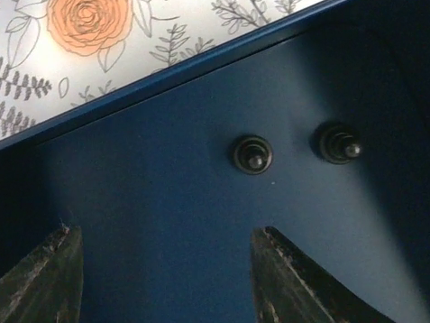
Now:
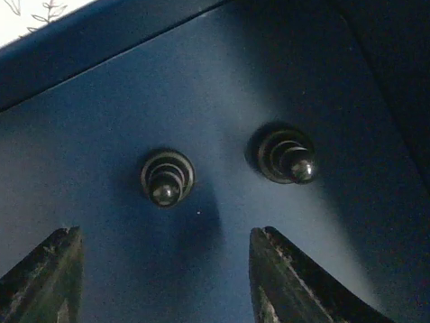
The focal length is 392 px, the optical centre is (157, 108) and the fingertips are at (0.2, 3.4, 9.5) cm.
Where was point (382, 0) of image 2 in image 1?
[411, 38]
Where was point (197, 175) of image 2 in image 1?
[275, 154]
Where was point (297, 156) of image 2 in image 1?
[349, 141]
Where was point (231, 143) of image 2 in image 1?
[299, 134]
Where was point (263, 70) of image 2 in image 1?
[324, 83]
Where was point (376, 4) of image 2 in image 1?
[408, 40]
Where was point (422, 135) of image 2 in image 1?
out of view
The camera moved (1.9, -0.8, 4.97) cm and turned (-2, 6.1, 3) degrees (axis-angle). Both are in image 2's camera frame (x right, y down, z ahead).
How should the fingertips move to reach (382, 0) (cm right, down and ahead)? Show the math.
Match in image 1: (411, 38)
Lens distortion: small
With the camera's turn undone = (411, 38) rotated by (2, -6.1, -3) degrees = (353, 17)
Parallax in x = 353 - 382 = -29 px
Pixels from centre = 353 - 157 = 196 px
Depth = (focal length * move right - pixels from centre * move ahead) / parallax = (392 * 1.9 - 196 * 4.97) / (-29) = (744.8 - 974.12) / (-29) = -229.32 / (-29) = 7.9 cm
Right of the camera = (x - centre x) * depth / focal length = (382 - 157) * 7.9 / 392 = 4.5 cm
Down from the camera = (y - centre y) * depth / focal length = (0 - 108) * 7.9 / 392 = -2.2 cm
Offset = (right, down, depth) - fingertips = (4.5, -2.2, 7.9) - (0.2, 3.4, 9.5) = (4.3, -5.6, -1.6) cm
Is that point where the fingertips would close? no
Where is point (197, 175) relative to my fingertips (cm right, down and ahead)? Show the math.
Match in image 1: (275, 154)
Lens distortion: small
With the camera's turn undone = (275, 154) rotated by (2, -6.1, -3) degrees = (232, 134)
Parallax in y = 134 - 175 = -41 px
Pixels from centre = 134 - 108 = 26 px
Depth = (focal length * move down - pixels from centre * move ahead) / parallax = (392 * (-0.8) - 26 * 4.97) / (-41) = (-313.6 - 129.22) / (-41) = -442.82 / (-41) = 10.8 cm
Right of the camera = (x - centre x) * depth / focal length = (197 - 157) * 10.8 / 392 = 1.1 cm
Down from the camera = (y - centre y) * depth / focal length = (175 - 108) * 10.8 / 392 = 1.8 cm
Offset = (right, down, depth) - fingertips = (1.1, 1.8, 10.8) - (0.2, 3.4, 9.5) = (0.9, -1.6, 1.3) cm
Is that point where the fingertips would close? no
